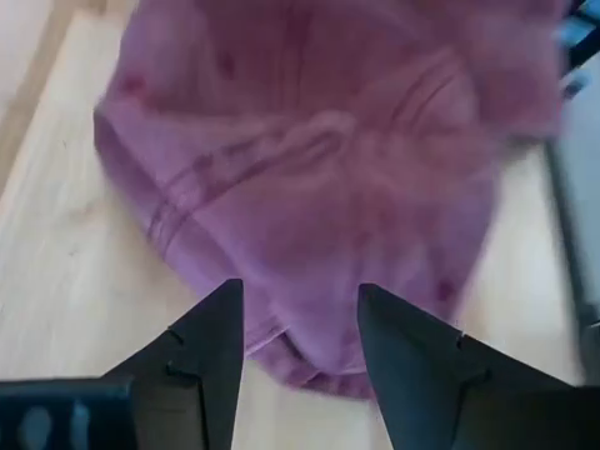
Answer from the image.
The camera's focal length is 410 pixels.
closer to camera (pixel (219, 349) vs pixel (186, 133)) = Pixel (219, 349)
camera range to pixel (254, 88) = 22.1 cm
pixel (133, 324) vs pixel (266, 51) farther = Pixel (266, 51)
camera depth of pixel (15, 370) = 14.6 cm
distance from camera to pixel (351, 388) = 19.4 cm
